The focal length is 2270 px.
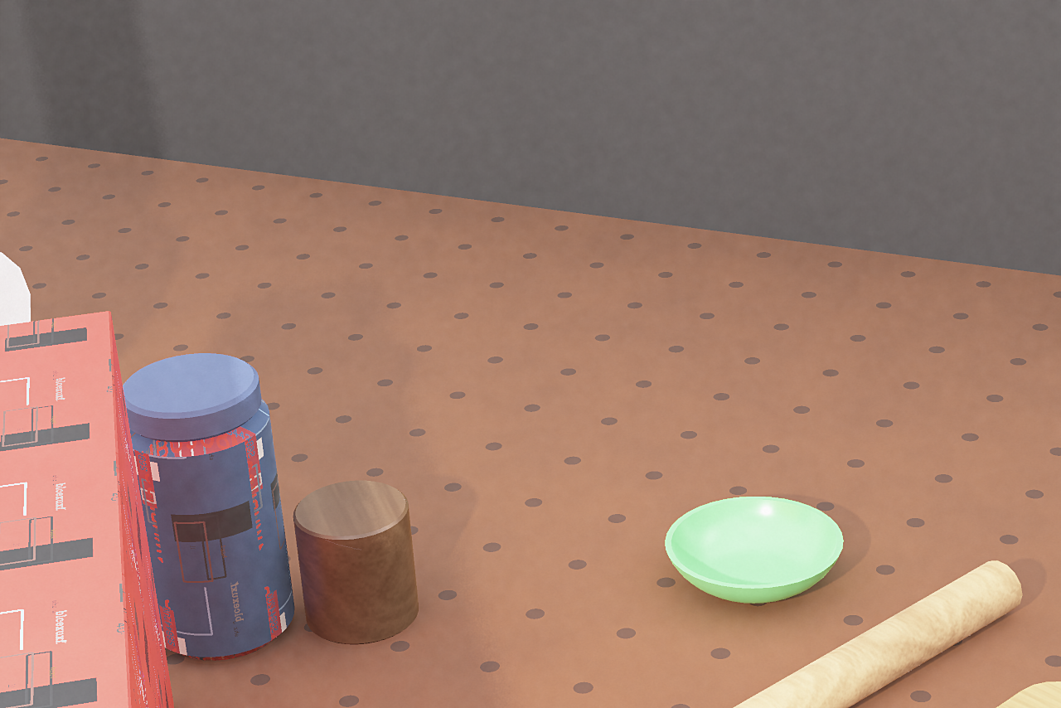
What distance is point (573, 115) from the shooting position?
150.4 centimetres

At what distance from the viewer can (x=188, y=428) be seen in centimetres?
101.4

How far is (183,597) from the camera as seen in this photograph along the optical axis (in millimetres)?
1052

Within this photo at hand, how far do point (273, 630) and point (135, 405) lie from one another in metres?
0.132

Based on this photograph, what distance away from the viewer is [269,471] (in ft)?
3.443

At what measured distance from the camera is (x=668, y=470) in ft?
3.966

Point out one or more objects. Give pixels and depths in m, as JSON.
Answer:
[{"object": "cylinder", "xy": [356, 561], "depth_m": 1.056}]

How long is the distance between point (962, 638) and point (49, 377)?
0.430m

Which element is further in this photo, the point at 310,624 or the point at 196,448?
the point at 310,624

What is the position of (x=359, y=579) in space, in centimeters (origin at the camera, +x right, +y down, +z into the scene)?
(-8.0, 10.5, 106.0)

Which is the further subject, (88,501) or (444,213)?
(444,213)

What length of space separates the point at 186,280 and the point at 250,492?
0.461 meters

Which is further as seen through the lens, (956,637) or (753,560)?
(753,560)

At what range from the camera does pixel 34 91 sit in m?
1.706

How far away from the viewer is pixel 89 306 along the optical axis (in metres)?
1.449

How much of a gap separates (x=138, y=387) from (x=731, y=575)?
29.9 cm

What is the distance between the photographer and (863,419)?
1.247 metres

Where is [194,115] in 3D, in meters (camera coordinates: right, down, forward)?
(-0.244, -0.173, 1.648)
